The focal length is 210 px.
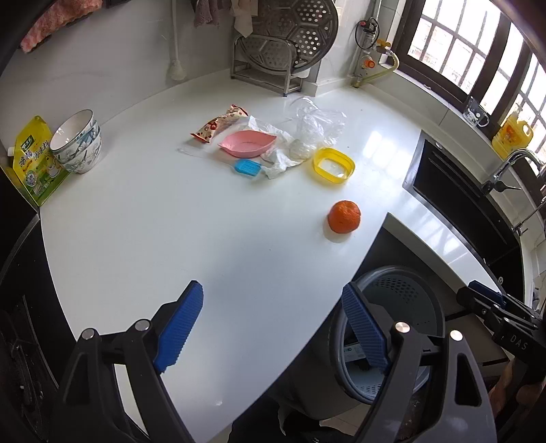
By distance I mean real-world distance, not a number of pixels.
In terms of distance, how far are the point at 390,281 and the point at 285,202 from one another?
0.281m

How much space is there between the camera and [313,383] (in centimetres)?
40.4

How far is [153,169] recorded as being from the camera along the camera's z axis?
311 mm

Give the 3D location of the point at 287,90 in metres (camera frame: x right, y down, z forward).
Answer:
(0.041, -0.378, 0.483)

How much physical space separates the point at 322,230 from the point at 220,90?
0.500 metres

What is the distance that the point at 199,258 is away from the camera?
24.6cm

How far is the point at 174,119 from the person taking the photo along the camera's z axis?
0.395m

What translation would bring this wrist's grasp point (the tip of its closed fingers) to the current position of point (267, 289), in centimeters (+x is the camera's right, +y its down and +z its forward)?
(-0.6, 3.7, 10.7)

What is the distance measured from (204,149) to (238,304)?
27.2cm

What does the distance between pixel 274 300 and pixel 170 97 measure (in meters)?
0.558

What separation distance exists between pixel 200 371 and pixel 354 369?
0.422 m

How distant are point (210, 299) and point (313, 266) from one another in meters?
0.132

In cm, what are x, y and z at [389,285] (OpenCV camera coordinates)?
(25.4, 12.5, 39.2)

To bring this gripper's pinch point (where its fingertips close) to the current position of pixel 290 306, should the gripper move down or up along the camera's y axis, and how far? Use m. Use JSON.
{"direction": "down", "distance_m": 0.056}

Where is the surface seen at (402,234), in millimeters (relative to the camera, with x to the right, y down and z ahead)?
(235, 12, 326)

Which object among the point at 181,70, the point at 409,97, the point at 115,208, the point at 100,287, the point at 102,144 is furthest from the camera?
the point at 409,97

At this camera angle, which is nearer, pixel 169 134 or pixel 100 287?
pixel 100 287

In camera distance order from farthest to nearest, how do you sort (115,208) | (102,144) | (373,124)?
1. (373,124)
2. (102,144)
3. (115,208)

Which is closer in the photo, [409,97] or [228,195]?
[228,195]

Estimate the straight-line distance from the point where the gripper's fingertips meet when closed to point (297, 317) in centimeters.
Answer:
11.8

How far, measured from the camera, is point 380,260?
0.400 metres

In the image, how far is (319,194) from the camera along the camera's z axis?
1.052ft

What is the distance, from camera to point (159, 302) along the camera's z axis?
8.31 inches

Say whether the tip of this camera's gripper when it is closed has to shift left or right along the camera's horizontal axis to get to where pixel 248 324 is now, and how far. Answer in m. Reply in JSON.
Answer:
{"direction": "left", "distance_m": 0.027}

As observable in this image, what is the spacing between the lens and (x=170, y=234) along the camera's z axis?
256mm

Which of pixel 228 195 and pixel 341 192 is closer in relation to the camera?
pixel 228 195

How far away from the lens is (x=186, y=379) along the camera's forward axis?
0.170 meters
